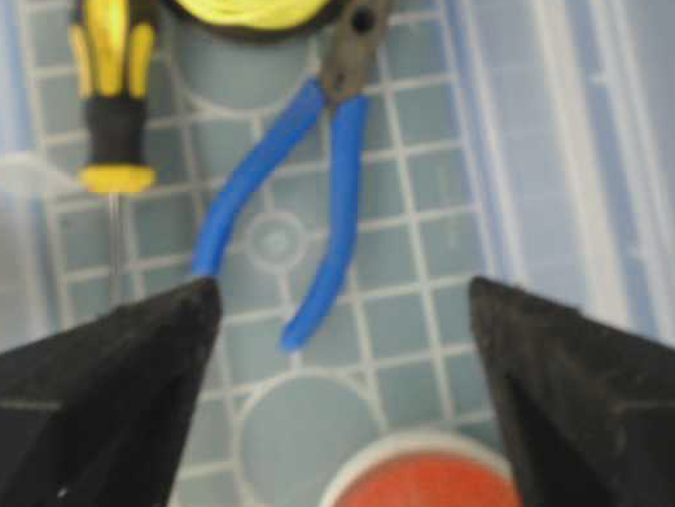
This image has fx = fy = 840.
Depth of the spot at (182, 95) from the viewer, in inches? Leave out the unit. 12.6
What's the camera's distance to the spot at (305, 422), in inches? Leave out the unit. 12.1
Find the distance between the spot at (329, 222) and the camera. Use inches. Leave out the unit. 12.3
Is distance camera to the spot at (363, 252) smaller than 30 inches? yes
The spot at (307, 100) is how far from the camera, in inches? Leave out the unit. 12.0
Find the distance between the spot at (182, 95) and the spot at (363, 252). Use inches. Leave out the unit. 3.6
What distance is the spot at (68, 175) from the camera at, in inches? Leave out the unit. 11.8
